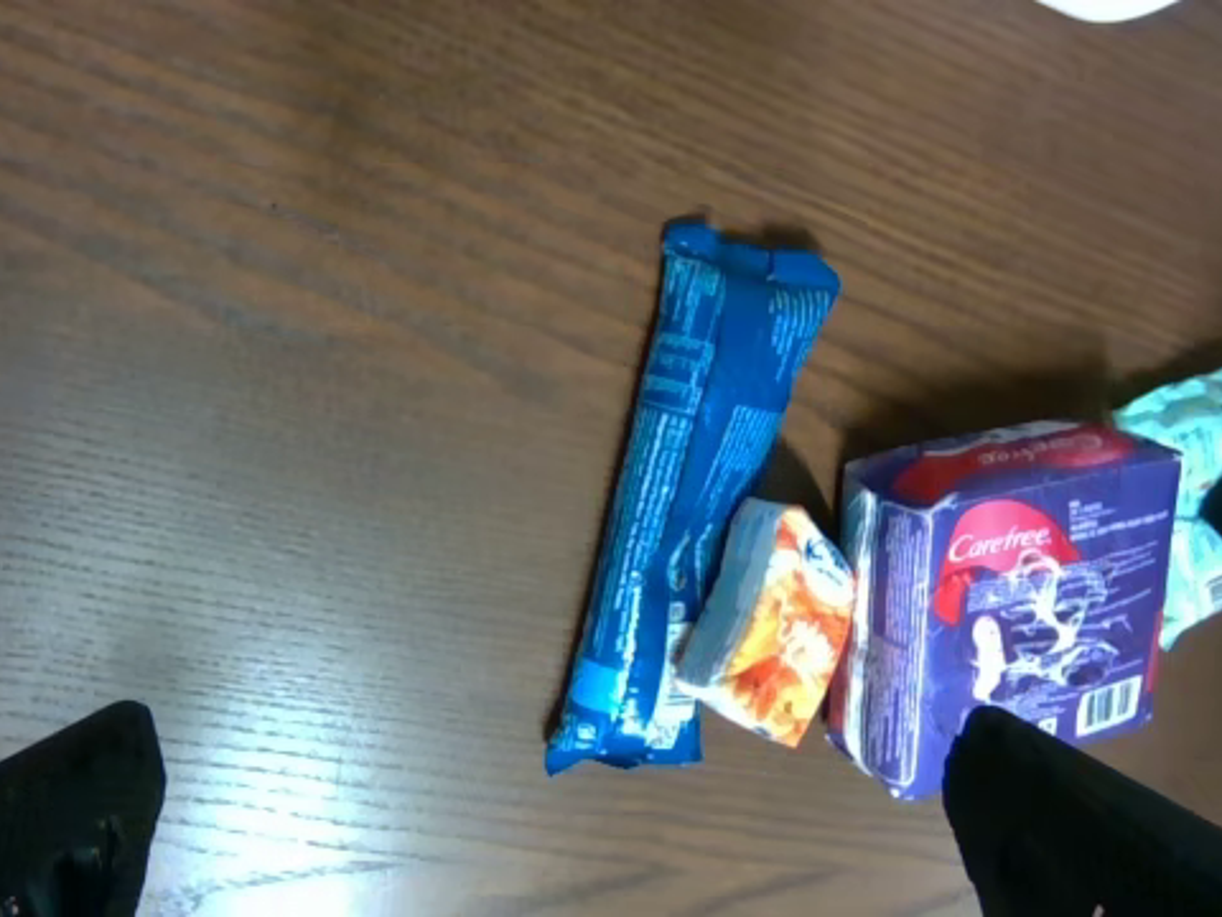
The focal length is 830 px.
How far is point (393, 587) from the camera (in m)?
0.283
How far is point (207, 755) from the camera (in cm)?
27.9
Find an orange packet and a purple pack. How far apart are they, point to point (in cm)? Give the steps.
Orange packet: pixel (759, 658), depth ≈ 27.3 cm
Purple pack: pixel (1004, 520), depth ≈ 27.8 cm
Difference across the image ≈ 9.6 cm
Depth difference = 27.8 - 27.3 = 0.5 cm
Straight-line distance = √(difference across the image² + depth difference²) = √(9.6² + 0.5²) = 9.6 cm
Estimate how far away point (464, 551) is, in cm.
28.7
